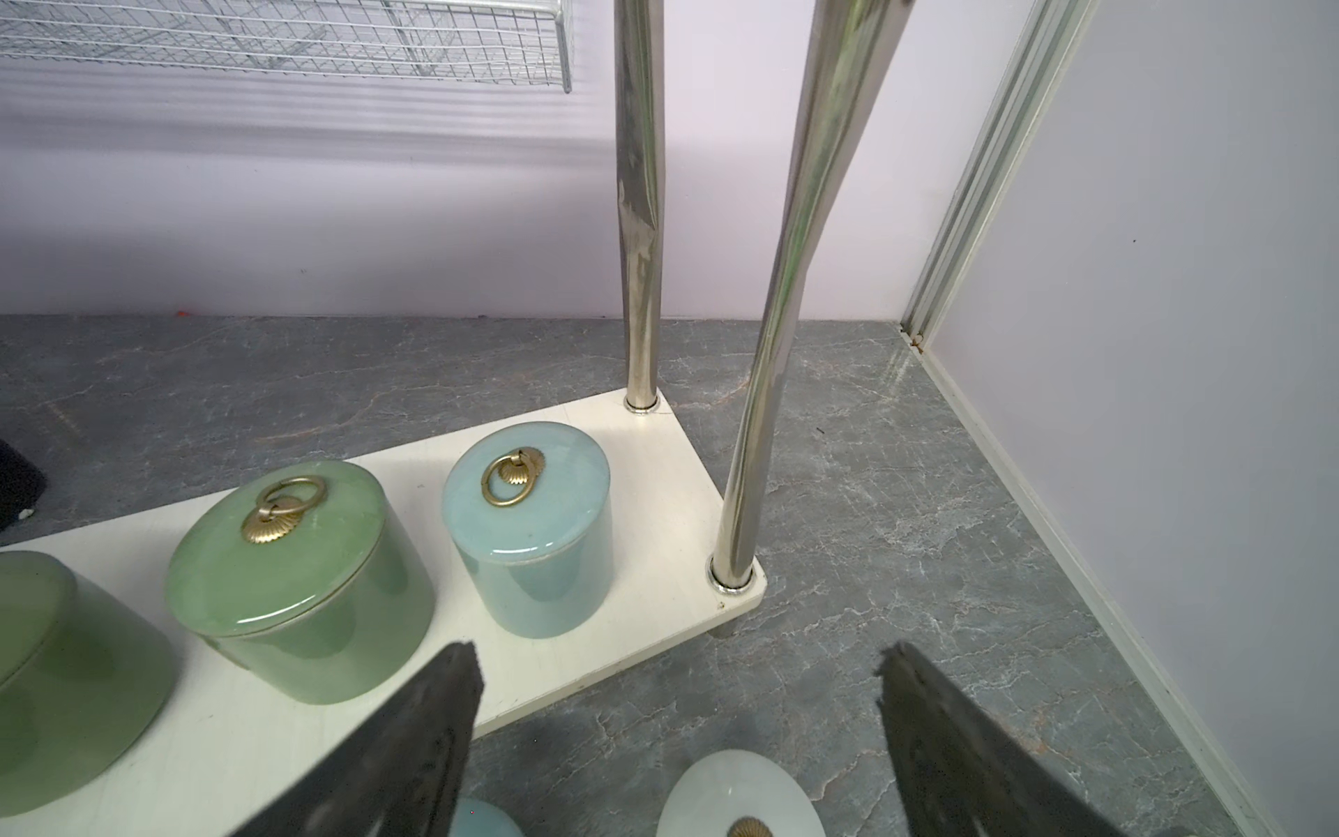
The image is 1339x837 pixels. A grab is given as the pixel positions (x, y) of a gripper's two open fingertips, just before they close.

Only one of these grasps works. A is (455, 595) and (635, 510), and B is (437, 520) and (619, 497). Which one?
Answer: B

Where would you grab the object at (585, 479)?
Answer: [[438, 527], [616, 478]]

